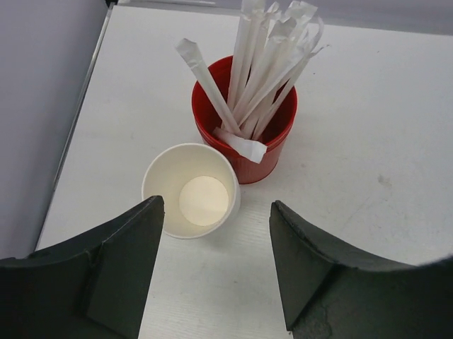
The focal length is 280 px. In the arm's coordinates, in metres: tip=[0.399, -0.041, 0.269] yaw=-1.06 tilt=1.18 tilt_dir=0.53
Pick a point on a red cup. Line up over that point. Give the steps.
Red cup: at (250, 172)
Going straight down, the gripper lands at: (232, 236)
Gap right in the image ≈ 0.025 m
Gap up in the image ≈ 0.073 m
Image right, in the arm's axes = (cos(yaw), sin(yaw)) = (cos(-1.06), sin(-1.06)) = (0.489, -0.872)
Image up, in the arm's axes = (-sin(yaw), cos(yaw)) = (0.872, 0.489)
Move = gap right × image right + gap up × image up = 0.025 × (0.489, -0.872) + 0.073 × (0.872, 0.489) = (0.076, 0.014) m
New position = tip + move = (0.399, -0.041) + (0.076, 0.014) = (0.475, -0.027) m
Length of the move = √(0.076² + 0.014²) = 0.077 m
Lined up already (within 0.02 m)? 0.077 ≥ 0.02, so no
